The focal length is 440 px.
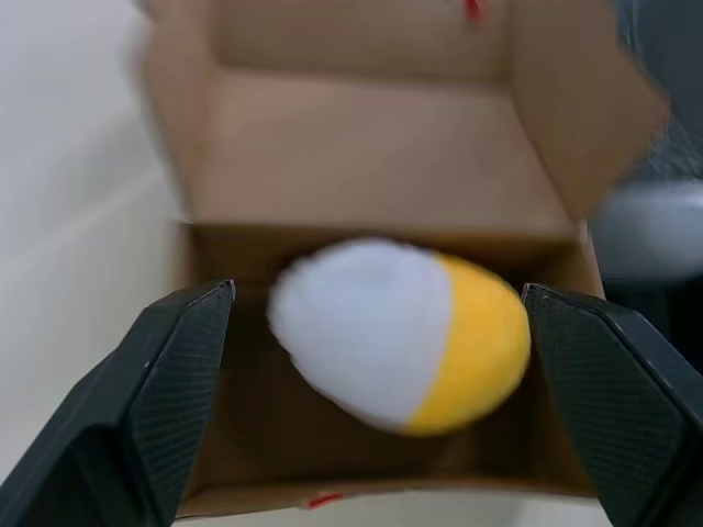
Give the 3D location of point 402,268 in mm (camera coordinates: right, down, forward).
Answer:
(18, 1, 150)

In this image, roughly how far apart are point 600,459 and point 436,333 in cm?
7.2

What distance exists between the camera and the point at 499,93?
210 mm

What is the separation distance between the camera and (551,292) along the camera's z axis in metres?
0.092

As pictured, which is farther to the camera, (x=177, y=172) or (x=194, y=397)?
(x=177, y=172)

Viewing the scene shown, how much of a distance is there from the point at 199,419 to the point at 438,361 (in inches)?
3.30

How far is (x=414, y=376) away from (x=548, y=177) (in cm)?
10.9

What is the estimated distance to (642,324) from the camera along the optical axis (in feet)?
0.235

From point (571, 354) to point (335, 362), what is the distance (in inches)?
3.23

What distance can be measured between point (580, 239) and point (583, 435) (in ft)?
0.370

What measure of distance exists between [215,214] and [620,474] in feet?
0.458

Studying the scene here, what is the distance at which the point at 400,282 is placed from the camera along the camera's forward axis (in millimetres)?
147

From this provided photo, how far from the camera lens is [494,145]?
0.195 metres

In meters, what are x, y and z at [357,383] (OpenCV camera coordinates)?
(0.002, 0.040, 0.145)

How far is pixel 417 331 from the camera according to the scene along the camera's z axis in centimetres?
14.2

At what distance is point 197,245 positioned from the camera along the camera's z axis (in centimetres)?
16.0

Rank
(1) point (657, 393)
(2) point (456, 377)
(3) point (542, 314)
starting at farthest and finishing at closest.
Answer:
(2) point (456, 377) → (3) point (542, 314) → (1) point (657, 393)

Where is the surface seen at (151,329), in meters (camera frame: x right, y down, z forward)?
(-0.032, 0.010, 0.068)

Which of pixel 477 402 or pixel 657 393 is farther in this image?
pixel 477 402

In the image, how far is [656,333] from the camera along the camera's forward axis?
7.0 cm

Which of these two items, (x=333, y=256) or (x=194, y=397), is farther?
(x=333, y=256)

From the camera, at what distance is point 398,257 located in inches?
6.04

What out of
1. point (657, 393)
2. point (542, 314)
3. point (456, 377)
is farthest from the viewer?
point (456, 377)
